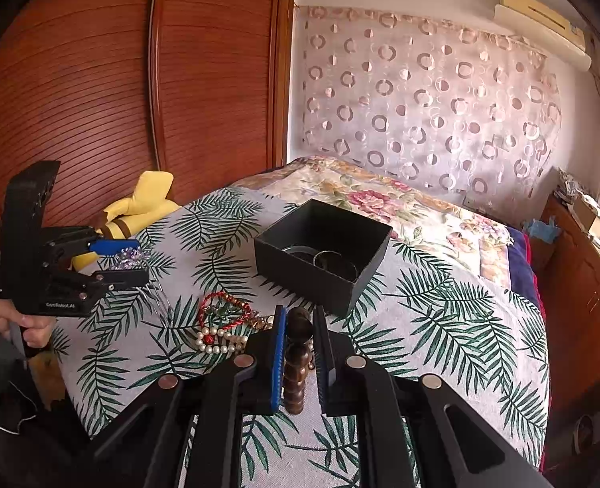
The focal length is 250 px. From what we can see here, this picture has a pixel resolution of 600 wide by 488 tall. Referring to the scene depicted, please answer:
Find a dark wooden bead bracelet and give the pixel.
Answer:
(298,363)

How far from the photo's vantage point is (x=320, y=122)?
6.892ft

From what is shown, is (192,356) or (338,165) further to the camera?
(338,165)

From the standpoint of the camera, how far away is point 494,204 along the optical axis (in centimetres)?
155.6

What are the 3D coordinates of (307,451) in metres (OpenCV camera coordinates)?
(0.006, 0.166, 0.145)

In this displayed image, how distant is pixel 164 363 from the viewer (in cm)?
20.0

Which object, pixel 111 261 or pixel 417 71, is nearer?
pixel 111 261

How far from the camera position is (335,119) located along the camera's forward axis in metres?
2.014

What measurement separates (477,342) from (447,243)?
0.796 meters

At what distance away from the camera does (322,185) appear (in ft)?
4.056

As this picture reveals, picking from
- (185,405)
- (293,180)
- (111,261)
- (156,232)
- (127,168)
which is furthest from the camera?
(293,180)

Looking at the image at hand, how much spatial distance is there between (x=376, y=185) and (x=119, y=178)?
125.5cm

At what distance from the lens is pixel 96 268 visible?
302 mm

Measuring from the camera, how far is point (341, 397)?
2.65 inches

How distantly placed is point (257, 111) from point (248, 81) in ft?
0.630

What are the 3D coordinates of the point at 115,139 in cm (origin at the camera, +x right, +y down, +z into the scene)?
(-66.1, -38.4, 63.8)

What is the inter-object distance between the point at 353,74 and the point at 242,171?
4.474 ft

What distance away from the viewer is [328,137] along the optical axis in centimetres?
213.8

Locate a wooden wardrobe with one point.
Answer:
[100, 103]
